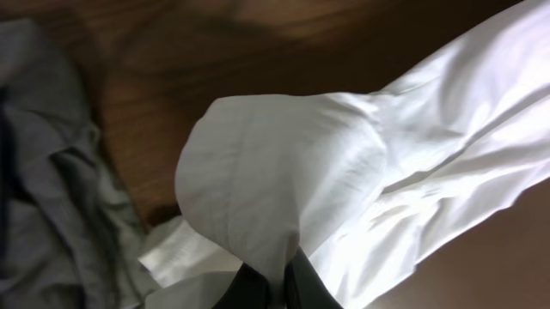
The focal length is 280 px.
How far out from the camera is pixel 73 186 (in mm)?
203

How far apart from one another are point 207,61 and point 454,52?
241mm

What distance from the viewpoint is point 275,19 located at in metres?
0.278

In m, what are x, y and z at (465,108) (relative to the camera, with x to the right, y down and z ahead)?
(0.184, -0.045, 0.271)

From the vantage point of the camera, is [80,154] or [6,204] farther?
[80,154]

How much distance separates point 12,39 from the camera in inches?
7.12

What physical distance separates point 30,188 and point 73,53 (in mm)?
139

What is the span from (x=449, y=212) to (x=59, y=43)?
41.8 cm

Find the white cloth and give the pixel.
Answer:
(284, 171)

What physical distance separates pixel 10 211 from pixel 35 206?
1.2 cm

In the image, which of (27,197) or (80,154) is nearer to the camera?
(27,197)

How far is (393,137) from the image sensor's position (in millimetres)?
257

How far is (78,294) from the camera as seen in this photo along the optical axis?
0.620 feet

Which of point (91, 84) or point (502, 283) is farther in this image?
point (502, 283)

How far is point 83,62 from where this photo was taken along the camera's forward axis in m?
0.257

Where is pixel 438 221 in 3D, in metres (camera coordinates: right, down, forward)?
(0.169, 0.070, 0.291)

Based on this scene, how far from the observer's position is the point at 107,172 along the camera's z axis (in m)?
0.243

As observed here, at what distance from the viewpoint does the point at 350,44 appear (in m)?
0.286
